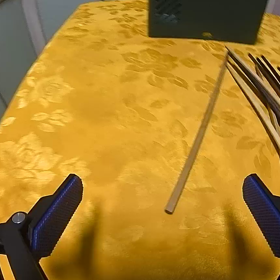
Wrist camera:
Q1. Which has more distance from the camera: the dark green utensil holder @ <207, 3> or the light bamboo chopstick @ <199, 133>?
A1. dark green utensil holder

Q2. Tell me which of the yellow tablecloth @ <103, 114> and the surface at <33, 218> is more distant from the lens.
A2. yellow tablecloth @ <103, 114>

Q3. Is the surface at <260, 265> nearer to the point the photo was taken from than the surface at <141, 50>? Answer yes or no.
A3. Yes

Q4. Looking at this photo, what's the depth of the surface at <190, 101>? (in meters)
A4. 0.220

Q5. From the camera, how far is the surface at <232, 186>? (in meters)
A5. 0.158

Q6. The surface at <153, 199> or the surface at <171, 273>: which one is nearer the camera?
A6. surface at <171, 273>

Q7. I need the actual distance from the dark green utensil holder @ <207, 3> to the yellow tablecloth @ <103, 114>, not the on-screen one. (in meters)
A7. 0.239

